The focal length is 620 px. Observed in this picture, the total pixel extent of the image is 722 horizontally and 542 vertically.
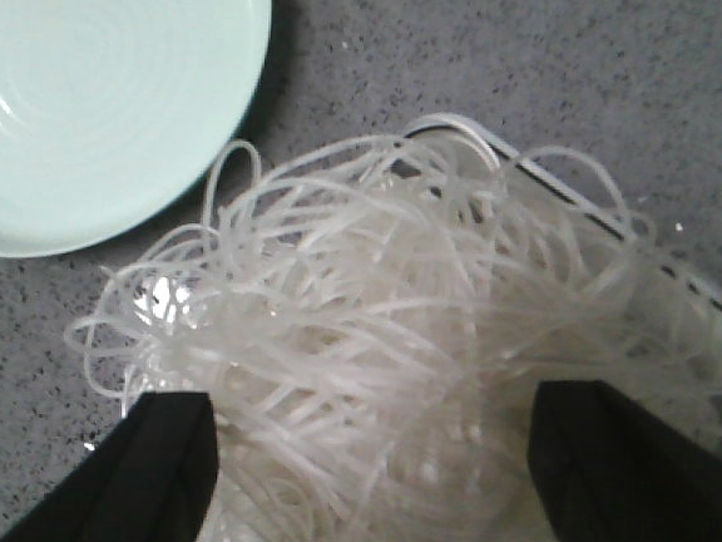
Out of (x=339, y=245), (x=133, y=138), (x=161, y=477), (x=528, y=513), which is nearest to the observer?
(x=161, y=477)

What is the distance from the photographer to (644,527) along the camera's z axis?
7.8 centimetres

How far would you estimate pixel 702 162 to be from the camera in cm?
22.2

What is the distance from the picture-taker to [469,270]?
151 millimetres

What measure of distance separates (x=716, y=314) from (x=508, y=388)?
0.093 meters

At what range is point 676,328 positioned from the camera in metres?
0.184

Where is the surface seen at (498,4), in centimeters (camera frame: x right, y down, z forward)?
(5.3, -10.4, 24.1)

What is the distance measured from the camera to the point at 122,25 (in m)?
0.258

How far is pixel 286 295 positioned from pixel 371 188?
4.2 cm

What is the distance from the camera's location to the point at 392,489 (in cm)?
13.0

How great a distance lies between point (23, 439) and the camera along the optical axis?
0.780 ft

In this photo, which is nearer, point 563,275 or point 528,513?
point 528,513

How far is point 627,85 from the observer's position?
230 mm

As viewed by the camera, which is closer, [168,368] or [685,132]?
[168,368]

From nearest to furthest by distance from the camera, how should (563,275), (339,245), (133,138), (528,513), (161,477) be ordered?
(161,477), (528,513), (339,245), (563,275), (133,138)

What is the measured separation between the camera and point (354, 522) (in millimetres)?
129

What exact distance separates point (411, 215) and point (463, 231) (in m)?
0.014

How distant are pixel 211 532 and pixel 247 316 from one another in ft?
0.154

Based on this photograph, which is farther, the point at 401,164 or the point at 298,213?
the point at 401,164

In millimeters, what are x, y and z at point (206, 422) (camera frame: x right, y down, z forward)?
(-25, 24, 100)

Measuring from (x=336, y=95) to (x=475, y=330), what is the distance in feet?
0.439

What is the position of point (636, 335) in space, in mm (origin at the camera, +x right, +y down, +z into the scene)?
(74, 17, 168)

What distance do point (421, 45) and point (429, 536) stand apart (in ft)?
0.595
